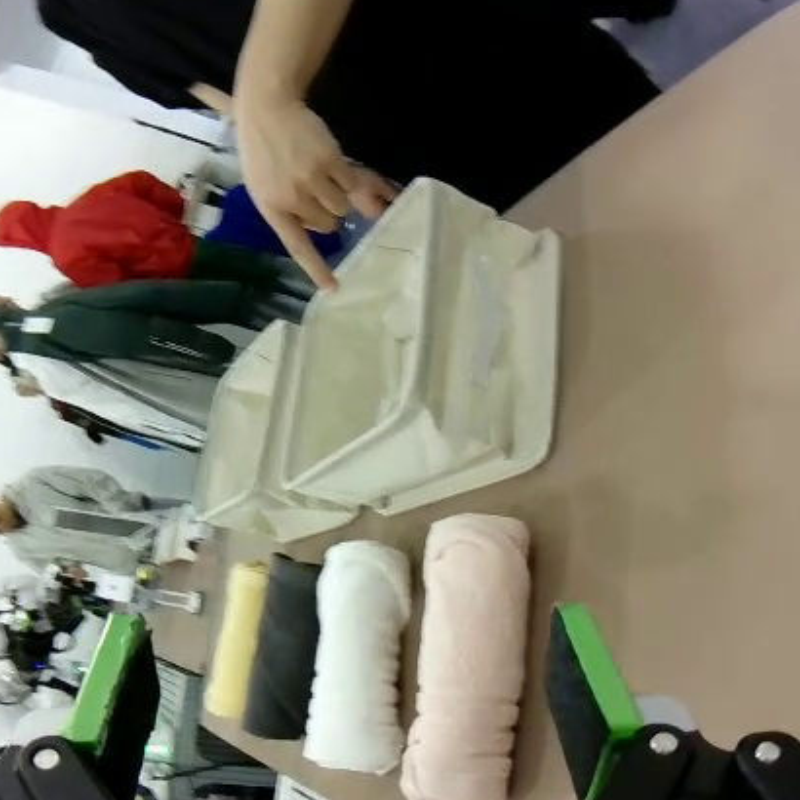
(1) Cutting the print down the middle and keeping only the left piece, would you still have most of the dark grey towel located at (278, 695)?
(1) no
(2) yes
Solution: (2)
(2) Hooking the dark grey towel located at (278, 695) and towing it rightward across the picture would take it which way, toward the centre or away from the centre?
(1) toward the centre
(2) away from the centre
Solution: (1)
